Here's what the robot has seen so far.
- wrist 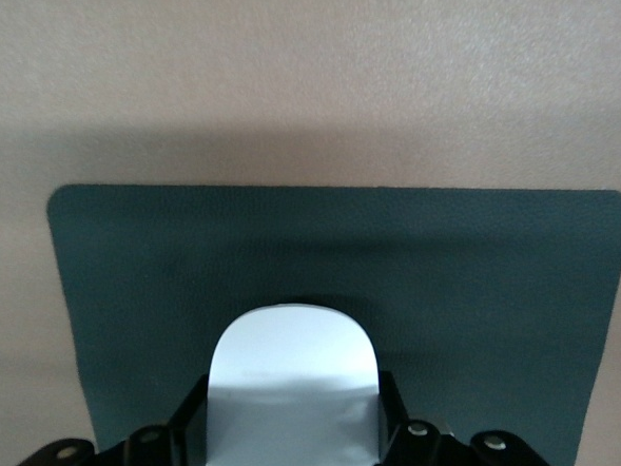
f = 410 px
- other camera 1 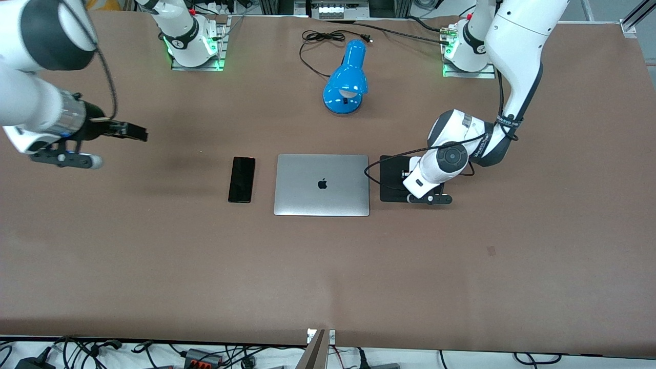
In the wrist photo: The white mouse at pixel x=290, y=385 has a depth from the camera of 5.4 inches.
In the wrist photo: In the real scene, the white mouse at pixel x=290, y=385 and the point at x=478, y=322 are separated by 2.9 inches, point to point.
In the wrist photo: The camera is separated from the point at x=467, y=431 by 6.6 inches.
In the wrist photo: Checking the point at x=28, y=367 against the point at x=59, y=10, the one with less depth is the point at x=59, y=10.
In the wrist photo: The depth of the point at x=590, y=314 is 5.9 inches.
